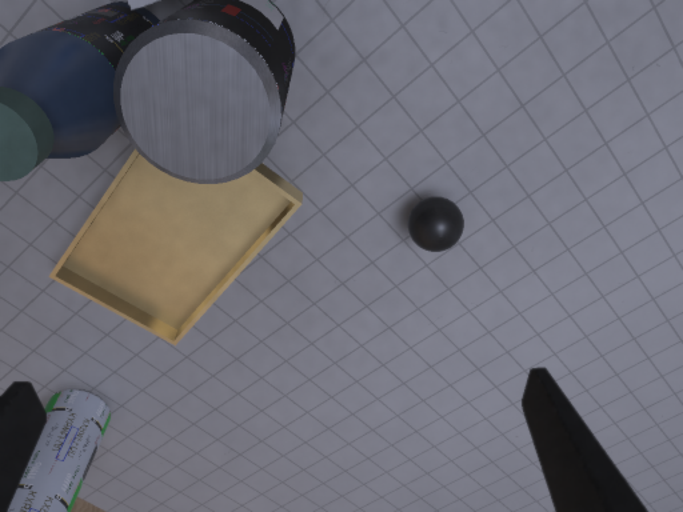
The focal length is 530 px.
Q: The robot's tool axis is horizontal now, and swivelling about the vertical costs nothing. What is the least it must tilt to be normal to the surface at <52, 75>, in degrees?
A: 22
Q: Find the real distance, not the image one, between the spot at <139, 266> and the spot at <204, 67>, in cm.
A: 22.4
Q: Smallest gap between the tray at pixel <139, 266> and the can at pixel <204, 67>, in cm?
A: 1.7
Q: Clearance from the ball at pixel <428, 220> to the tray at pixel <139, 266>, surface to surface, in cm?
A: 7.1
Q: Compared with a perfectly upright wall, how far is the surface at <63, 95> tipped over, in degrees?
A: 22
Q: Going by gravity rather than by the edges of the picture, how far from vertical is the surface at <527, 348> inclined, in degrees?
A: 90
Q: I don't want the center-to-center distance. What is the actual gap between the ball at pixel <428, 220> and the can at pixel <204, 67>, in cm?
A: 11.3
